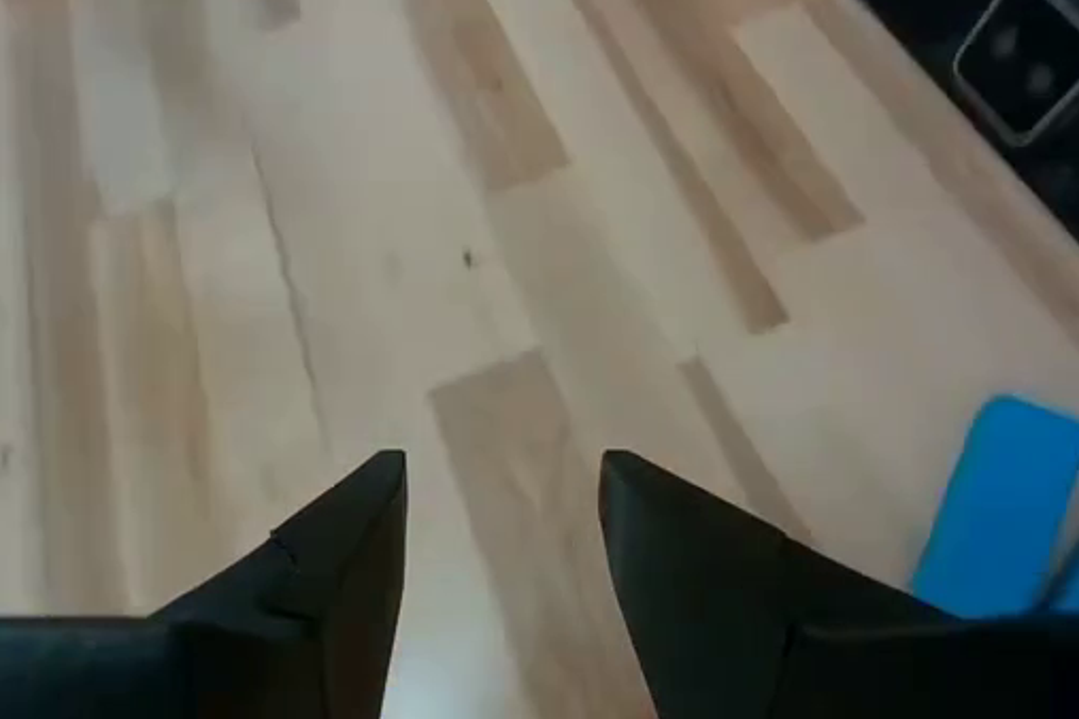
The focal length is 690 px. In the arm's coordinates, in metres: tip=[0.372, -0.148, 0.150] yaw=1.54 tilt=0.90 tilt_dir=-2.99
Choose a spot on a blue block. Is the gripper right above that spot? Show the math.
Blue block: at (1001, 511)
Where the gripper would land: (567, 627)
Gap right in the picture ≈ 0.127 m
Gap up in the picture ≈ 0.023 m
Picture right, in the arm's axes = (cos(yaw), sin(yaw)) = (cos(1.54), sin(1.54)) = (0.031, 1.000)
Picture up, in the arm's axes = (-sin(yaw), cos(yaw)) = (-1.000, 0.031)
Move = gap right × picture right + gap up × picture up = 0.127 × (0.031, 1.000) + 0.023 × (-1.000, 0.031) = (-0.019, 0.128) m
New position = tip + move = (0.372, -0.148) + (-0.019, 0.128) = (0.353, -0.020) m
Distance to move = √((-0.019)² + 0.128²) = 0.129 m
Lined up (within 0.02 m)? 0.129 ≥ 0.02, so no
